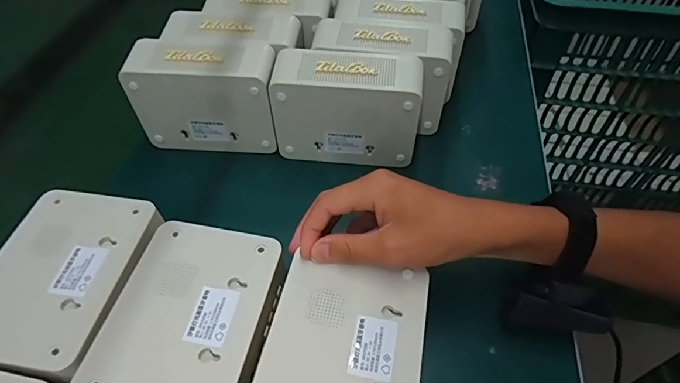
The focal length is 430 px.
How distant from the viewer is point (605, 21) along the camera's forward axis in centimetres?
54.3

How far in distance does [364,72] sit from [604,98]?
0.444 m

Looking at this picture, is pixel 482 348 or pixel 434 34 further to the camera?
pixel 434 34

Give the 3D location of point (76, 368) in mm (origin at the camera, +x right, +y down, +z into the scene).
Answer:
(-169, 114, 278)

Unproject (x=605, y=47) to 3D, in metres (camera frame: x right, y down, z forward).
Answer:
(0.356, -0.193, 0.578)

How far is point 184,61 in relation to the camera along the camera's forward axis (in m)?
0.397

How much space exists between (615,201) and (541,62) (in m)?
0.344

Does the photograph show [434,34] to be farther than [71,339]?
Yes

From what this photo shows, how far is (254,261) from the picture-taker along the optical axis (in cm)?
32.7

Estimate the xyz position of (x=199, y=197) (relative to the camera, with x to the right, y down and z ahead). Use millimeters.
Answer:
(-143, 6, 442)

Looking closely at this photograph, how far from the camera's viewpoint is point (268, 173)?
17.89 inches

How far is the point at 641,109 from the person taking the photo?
634 mm

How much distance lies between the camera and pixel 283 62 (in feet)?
1.321

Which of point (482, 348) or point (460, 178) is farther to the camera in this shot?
point (460, 178)

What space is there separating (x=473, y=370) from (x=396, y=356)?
86 millimetres

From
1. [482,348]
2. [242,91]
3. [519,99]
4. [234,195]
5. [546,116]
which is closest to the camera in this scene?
[482,348]

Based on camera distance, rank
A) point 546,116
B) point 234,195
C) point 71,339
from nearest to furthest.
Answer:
point 71,339 < point 234,195 < point 546,116

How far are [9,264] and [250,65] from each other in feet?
0.815

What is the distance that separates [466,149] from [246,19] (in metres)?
0.268

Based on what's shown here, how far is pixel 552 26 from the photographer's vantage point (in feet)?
1.855

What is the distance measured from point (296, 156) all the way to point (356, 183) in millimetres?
166

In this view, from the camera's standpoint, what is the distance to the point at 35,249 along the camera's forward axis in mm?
332

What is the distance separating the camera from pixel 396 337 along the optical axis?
29.0cm
